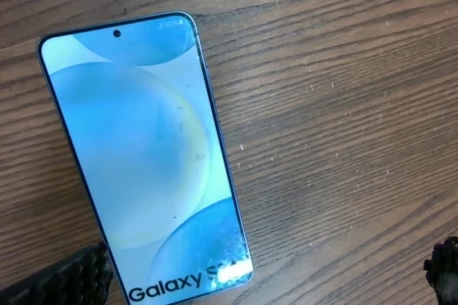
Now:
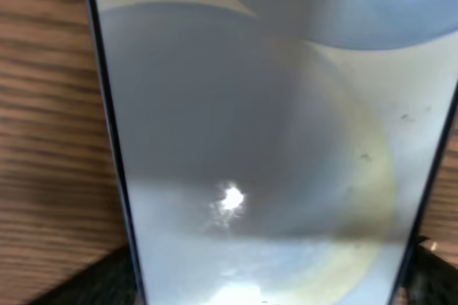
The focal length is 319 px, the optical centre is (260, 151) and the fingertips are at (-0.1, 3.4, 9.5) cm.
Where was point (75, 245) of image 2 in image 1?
[66, 233]
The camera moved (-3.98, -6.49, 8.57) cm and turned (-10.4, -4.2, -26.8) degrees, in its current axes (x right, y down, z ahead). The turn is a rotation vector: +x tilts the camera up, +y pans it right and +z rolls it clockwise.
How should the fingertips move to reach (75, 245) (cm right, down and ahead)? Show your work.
Match in image 1: (66, 233)
Lens distortion: small
With the camera's turn undone = (66, 233) rotated by (10.4, 4.2, 26.8) degrees = (95, 88)
Parallax in y = 88 − 245 = -157 px
Pixels from centre = 88 − 151 = -63 px
Depth = (focal length × move down − pixels from centre × move ahead) ÷ parallax = (319 × (-6.49) − (-63) × 8.57) ÷ (-157) = (-2070.31 − (-539.91)) ÷ (-157) = -1530.4 ÷ (-157) = 9.7 cm
Right of the camera = (x − centre x) × depth ÷ focal length = (75 − 260) × 9.7 ÷ 319 = -5.6 cm
Down from the camera = (y − centre y) × depth ÷ focal length = (245 − 151) × 9.7 ÷ 319 = 2.9 cm
Offset = (right, down, depth) − fingertips = (-5.6, 2.9, 9.7) − (-0.1, 3.4, 9.5) = (-5.5, -0.5, 0.2) cm
Between the fingers? no
